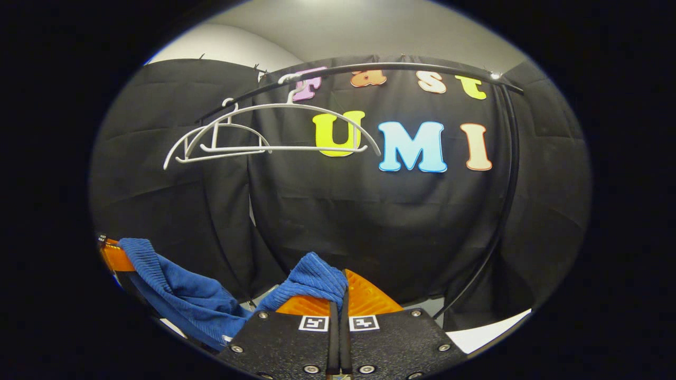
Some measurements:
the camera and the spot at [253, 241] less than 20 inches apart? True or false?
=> false
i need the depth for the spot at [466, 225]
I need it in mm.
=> 759 millimeters
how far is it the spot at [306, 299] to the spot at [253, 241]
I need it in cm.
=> 115.2 centimeters
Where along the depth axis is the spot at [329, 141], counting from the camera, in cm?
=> 97.6 centimeters
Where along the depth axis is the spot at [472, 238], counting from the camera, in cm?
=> 76.3 centimeters
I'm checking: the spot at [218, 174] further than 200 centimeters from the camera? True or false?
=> false
